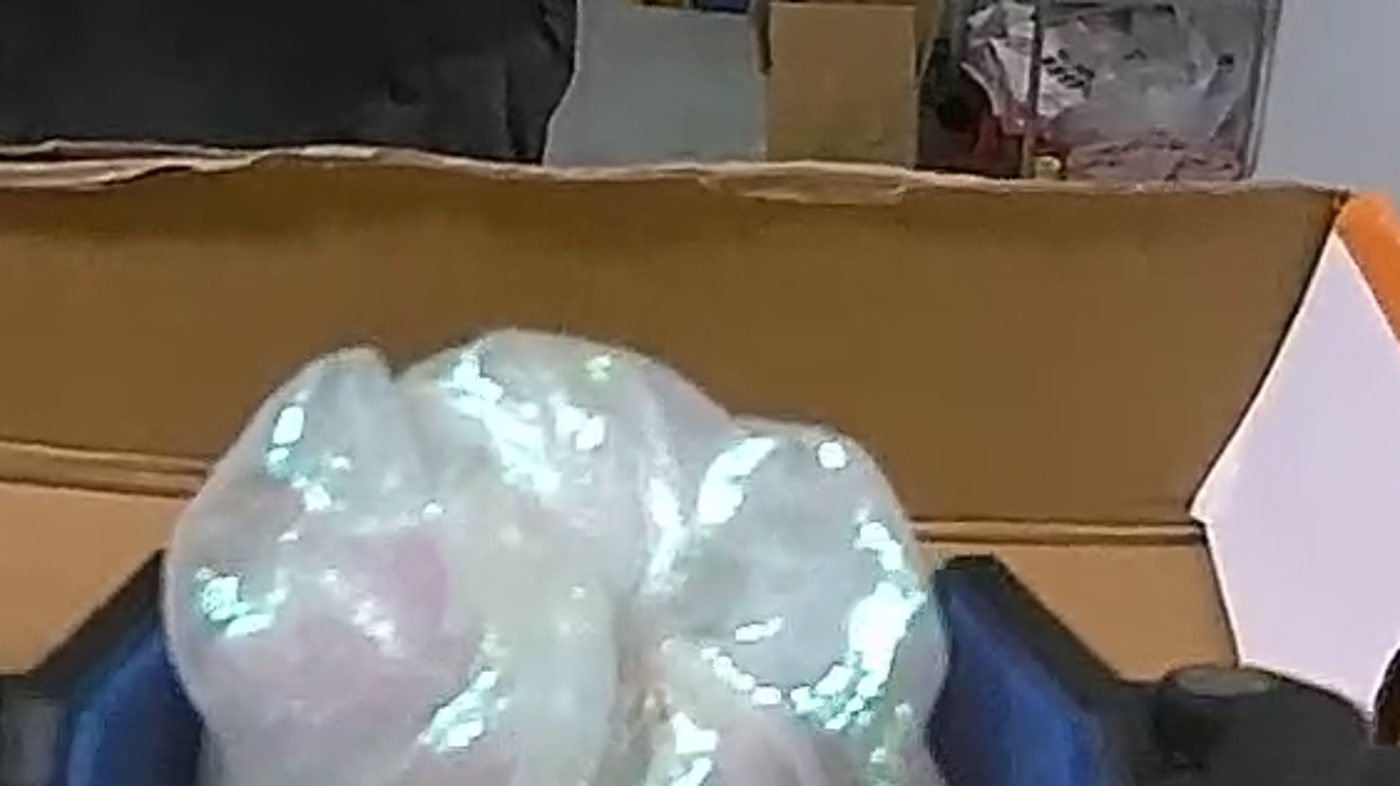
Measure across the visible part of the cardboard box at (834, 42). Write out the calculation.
Real span ≈ 18.2 cm
Edges: (759, 42), (931, 42)
Span in pixels = 931 − 759 = 172 px
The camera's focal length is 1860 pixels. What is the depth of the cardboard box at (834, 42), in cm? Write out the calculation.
Depth = focal length × real span / span in pixels = 1860 × 18.2 / 172 = 196.8 cm
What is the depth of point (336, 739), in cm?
10.5
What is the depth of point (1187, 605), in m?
0.29
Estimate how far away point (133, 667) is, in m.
0.11
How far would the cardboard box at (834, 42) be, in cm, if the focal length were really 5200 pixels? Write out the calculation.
Depth = focal length × real span / span in pixels = 5200 × 18.2 / 172 = 550.2 cm
